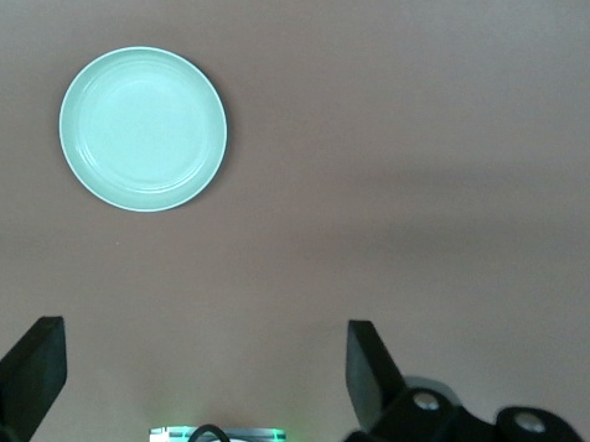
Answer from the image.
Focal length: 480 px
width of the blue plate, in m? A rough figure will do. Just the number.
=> 0.20
